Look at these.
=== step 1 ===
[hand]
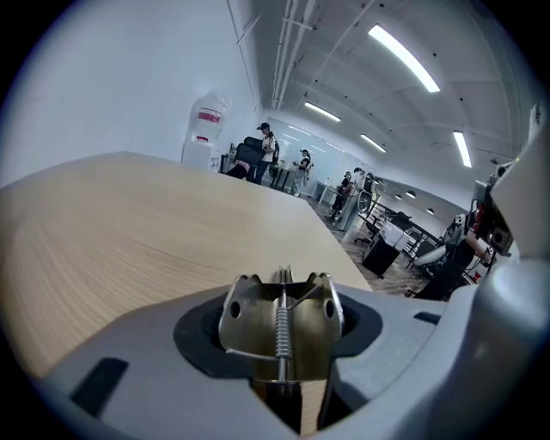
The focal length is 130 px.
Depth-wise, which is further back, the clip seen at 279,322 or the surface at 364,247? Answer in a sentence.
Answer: My answer is the surface at 364,247.
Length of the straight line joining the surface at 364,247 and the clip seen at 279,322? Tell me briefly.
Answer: Roughly 118.5 inches in a straight line.
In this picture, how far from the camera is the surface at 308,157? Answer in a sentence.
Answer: Its depth is about 158.4 inches.
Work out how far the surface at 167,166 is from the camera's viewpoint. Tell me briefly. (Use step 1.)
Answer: 15.5 inches.
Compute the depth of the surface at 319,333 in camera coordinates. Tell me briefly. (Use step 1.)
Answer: Roughly 2.6 inches.
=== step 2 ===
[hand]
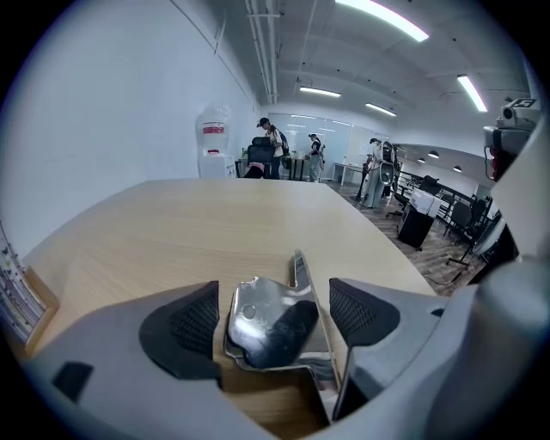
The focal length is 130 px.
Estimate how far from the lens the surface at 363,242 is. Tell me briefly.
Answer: 7.7 inches.
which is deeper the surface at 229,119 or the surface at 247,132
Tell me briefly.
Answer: The surface at 247,132, I'd say.
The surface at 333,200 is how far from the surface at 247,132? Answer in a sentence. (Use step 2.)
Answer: That's roughly 123.1 inches.
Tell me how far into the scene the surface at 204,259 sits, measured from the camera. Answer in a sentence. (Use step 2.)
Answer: I'd say 5.8 inches.
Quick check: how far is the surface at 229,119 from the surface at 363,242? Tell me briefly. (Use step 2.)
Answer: 58.6 inches
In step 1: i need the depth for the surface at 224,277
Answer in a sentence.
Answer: Its depth is about 5.0 inches.
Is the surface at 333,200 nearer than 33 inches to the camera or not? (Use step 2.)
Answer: yes
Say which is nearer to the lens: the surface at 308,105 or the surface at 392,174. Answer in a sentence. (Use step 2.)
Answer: That's the surface at 392,174.
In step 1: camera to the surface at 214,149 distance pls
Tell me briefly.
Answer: Depth: 41.5 inches.
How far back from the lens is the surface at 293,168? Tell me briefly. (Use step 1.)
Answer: Looks like 168.4 inches.
